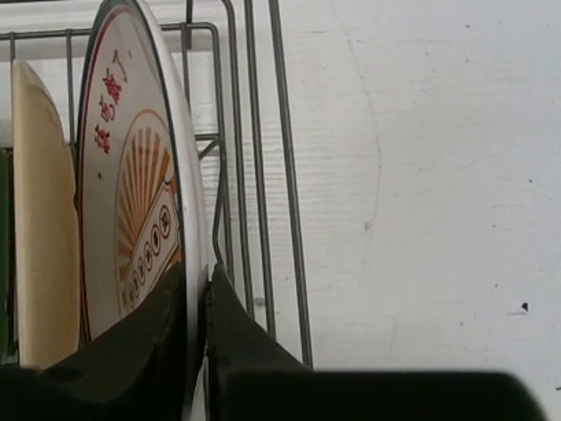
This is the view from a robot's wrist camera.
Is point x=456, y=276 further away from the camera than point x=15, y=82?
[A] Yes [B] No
[A]
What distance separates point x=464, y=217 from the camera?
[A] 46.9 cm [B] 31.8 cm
[B]
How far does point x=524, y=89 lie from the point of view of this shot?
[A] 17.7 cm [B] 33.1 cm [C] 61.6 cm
[B]
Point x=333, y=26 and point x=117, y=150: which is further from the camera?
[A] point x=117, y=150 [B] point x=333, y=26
[B]
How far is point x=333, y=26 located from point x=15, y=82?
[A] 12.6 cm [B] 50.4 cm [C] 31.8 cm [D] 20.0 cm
[D]
